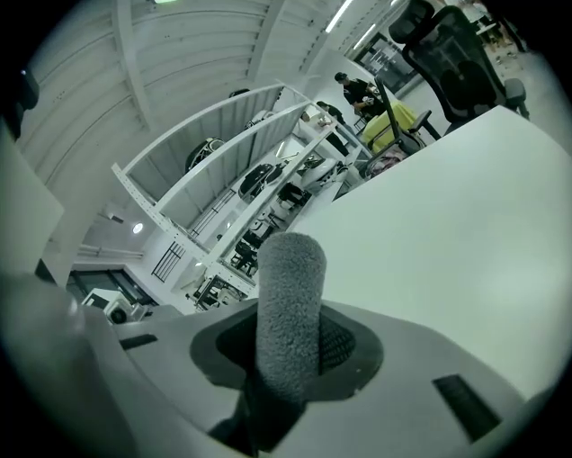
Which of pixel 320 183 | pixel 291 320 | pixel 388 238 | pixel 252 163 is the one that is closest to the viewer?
pixel 291 320

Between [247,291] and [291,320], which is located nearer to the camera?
[291,320]

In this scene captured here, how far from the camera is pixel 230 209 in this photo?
6791mm

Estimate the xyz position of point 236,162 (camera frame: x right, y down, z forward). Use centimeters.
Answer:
(-45.4, -60.5, 113.0)

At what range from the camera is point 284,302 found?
0.06m

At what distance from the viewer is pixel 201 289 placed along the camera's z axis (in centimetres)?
198.2

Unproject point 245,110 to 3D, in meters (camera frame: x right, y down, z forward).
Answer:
(-0.448, -1.316, 1.200)

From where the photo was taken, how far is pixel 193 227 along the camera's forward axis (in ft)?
3.78

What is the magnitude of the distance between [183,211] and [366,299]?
116.6cm

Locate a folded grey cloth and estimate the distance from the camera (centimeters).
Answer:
(289,310), 6.2 centimeters

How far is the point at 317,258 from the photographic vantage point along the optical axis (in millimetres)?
78

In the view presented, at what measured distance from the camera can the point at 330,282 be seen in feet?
0.71

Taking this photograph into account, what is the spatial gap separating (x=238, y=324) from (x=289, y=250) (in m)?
0.05

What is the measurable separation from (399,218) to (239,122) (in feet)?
5.91

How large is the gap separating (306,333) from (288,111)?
5.234 ft

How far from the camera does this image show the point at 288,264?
72mm

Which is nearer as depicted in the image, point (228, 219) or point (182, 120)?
point (182, 120)

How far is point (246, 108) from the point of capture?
1.19 metres
